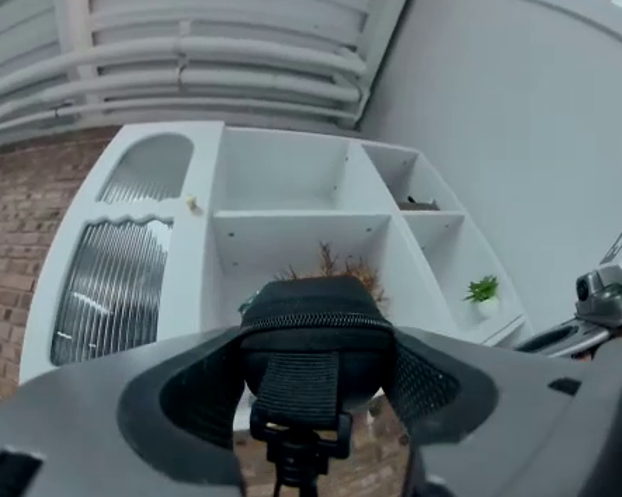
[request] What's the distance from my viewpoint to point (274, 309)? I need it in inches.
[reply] ~3.7 inches
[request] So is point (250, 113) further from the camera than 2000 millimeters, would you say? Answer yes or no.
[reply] No
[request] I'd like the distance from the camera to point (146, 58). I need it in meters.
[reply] ~0.712 meters
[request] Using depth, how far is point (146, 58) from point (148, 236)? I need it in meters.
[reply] ~1.273 meters
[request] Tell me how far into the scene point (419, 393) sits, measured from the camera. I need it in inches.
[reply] ~2.9 inches
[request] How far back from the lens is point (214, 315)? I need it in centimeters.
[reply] ~33.4 centimeters
